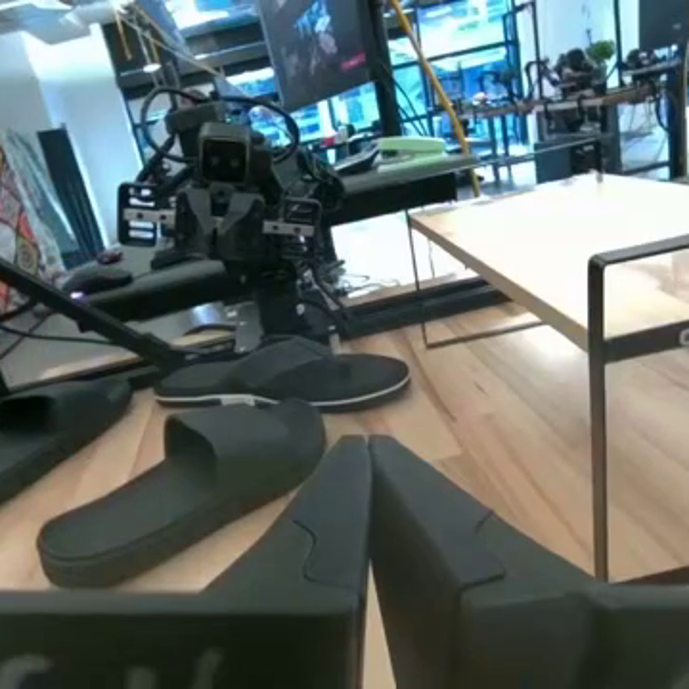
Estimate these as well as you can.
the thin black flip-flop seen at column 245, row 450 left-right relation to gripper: Left.
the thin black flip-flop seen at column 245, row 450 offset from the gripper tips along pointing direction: 29.5 cm.
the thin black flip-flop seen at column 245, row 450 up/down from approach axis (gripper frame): Down 17.0 cm.
